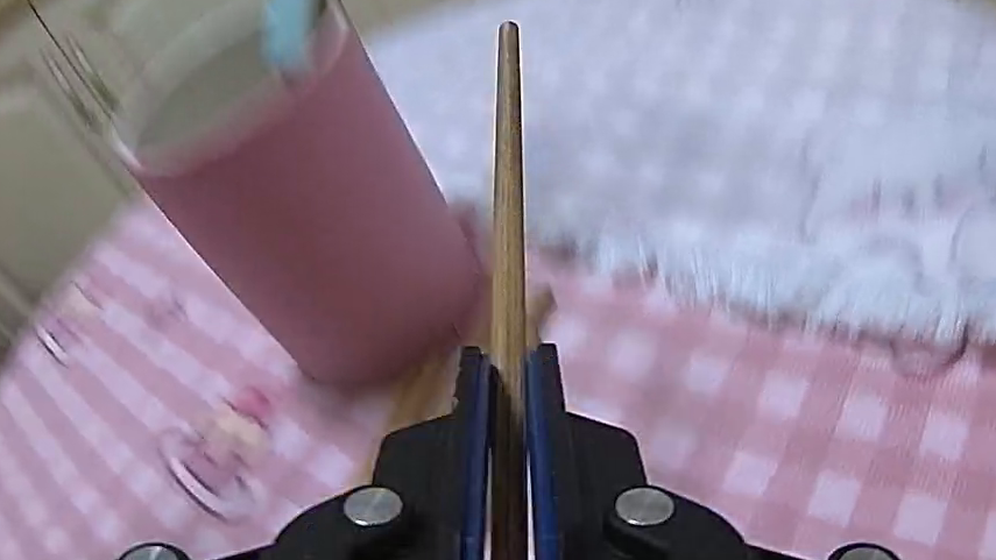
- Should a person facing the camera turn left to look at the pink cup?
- No
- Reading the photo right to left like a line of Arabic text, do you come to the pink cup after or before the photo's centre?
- After
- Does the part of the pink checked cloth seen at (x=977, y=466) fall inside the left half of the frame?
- No
